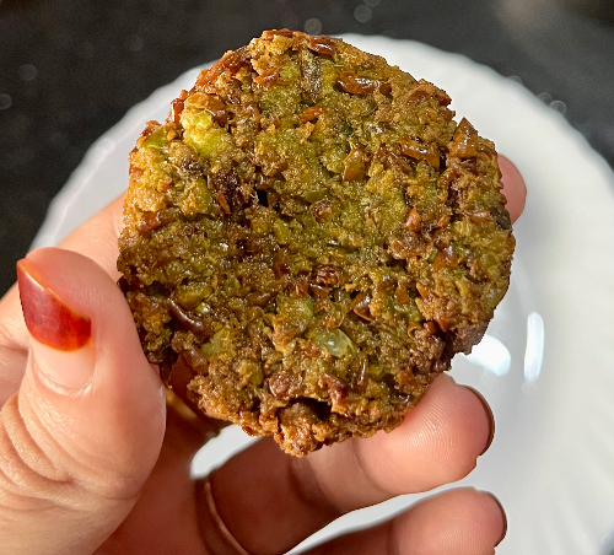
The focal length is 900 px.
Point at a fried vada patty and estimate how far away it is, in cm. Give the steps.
Position in the image: (310, 240)
Edge pixels: (295, 453), (328, 37)
Size in pixels = √((328 − 295)² + (453 − 37)²) = 417 px
True size ≈ 5.9 cm
Distance from the camera = focal length × true size ÷ size in pixels = 900 × 5.9 ÷ 417 = 12.7 cm
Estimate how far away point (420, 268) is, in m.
0.127
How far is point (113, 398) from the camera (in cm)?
12.2
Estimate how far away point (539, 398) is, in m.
0.188
